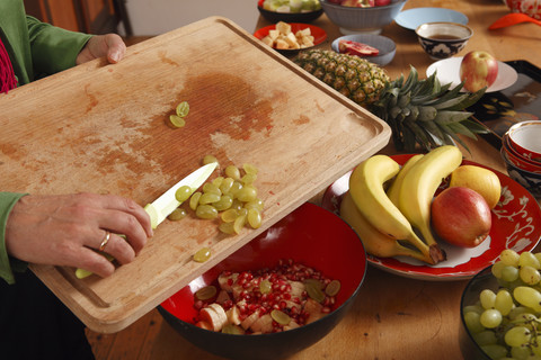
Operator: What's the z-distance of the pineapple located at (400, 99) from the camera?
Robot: 46.2 in
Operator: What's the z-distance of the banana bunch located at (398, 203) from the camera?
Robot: 39.0 in
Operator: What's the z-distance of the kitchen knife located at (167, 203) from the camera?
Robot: 35.6 in
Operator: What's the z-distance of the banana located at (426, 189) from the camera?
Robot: 38.7 in
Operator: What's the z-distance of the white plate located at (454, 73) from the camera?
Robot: 53.7 in
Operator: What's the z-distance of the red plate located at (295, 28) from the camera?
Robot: 63.5 in
